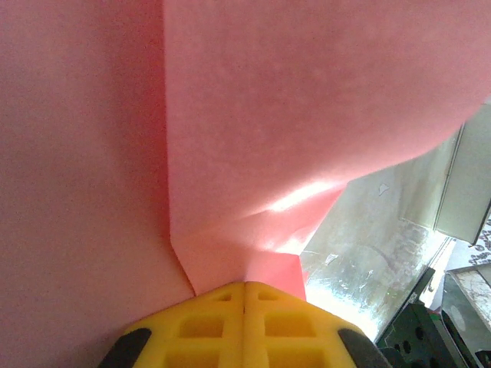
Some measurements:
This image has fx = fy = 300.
1. Left or right: which way must the jaws travel to line up with the paper @ (307, 115)?
Right.
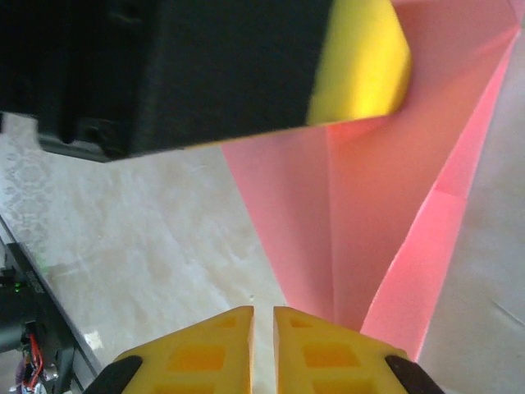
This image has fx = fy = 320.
2. Left or right: which way must the jaws travel to line up with the sheet @ (369, 205)?
Right.
